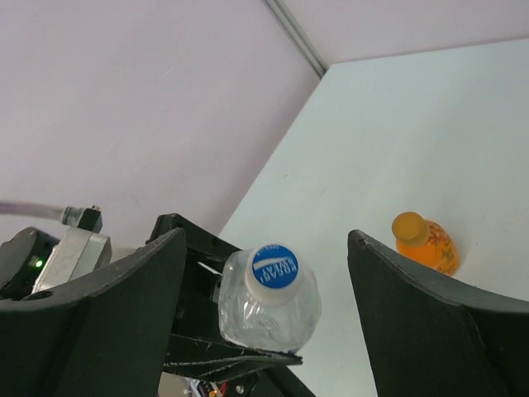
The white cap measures 3.0 cm across.
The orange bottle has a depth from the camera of 39.2 cm.
